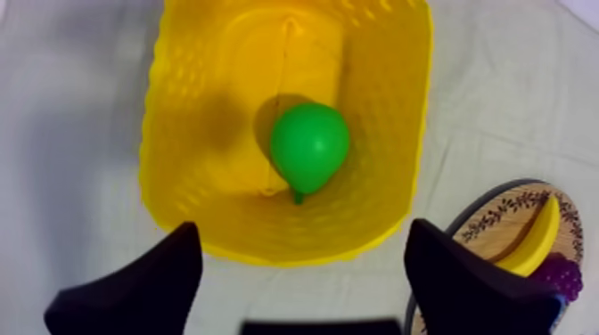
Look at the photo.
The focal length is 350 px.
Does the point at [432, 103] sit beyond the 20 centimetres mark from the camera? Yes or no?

yes

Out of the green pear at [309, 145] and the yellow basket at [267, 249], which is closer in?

The yellow basket is in front.

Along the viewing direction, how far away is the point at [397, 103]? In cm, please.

The depth is 25.9 centimetres.

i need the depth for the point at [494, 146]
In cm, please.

It's 36.5 centimetres away.

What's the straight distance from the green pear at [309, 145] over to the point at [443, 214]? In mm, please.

Close to 197 millimetres.

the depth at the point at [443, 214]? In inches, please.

I'd say 14.4 inches.

